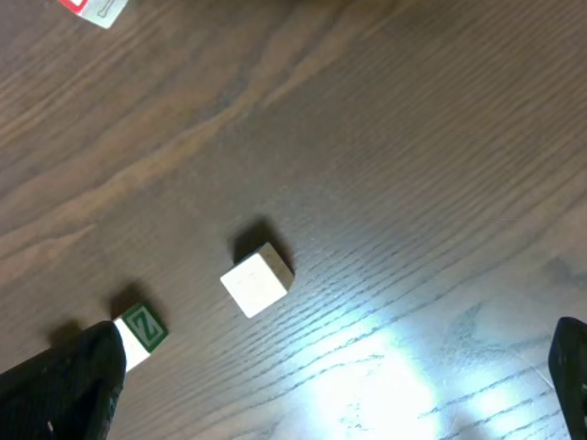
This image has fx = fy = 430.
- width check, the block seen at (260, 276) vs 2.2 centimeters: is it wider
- yes
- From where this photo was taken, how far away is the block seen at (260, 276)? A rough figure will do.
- 25 centimeters
